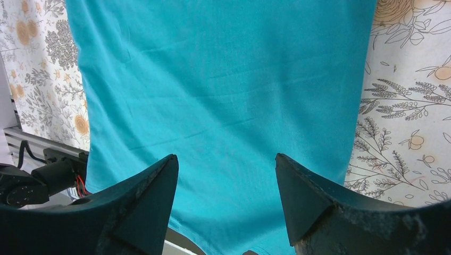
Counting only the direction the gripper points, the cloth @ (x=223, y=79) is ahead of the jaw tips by 14.3 cm.
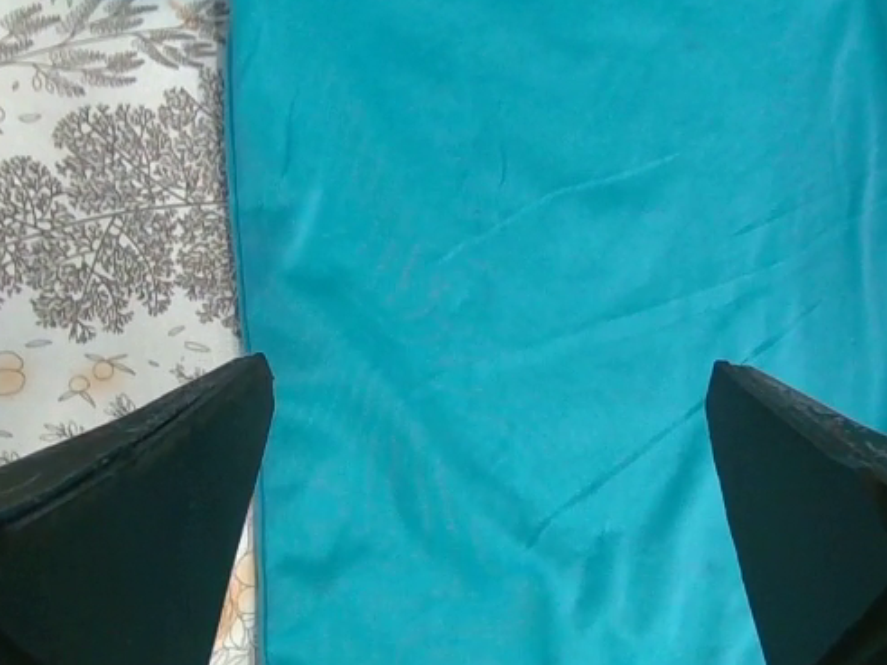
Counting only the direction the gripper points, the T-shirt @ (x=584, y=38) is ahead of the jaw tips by 25.1 cm.
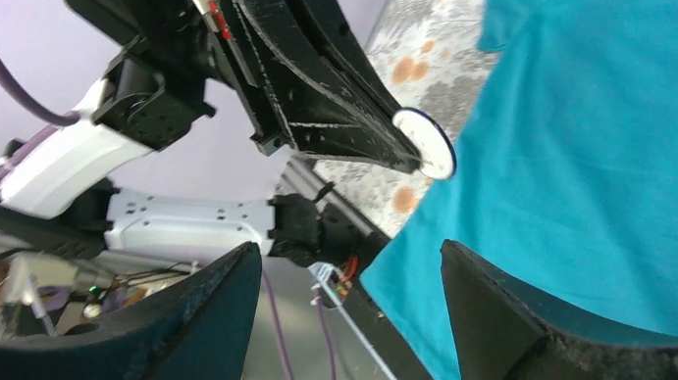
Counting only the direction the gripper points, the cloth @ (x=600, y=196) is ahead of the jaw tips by 17.0 cm.
